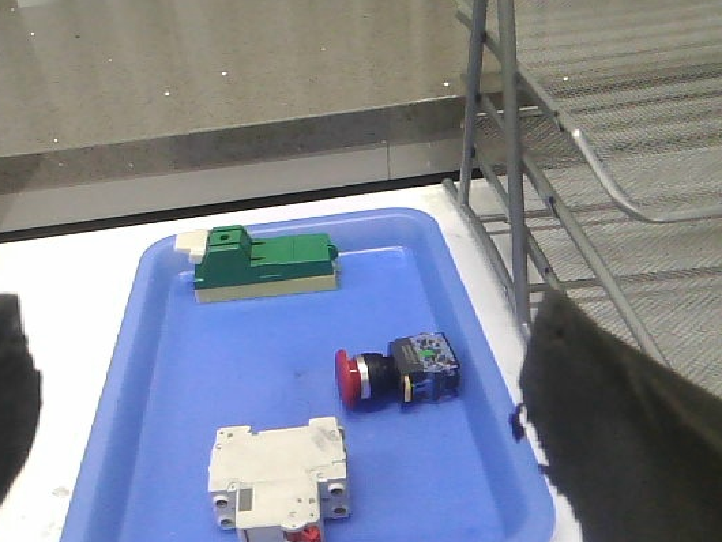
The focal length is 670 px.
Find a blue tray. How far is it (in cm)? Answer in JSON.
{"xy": [443, 478], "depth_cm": 39.0}
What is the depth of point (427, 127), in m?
0.649
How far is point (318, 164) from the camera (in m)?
0.667
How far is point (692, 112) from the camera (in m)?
0.425
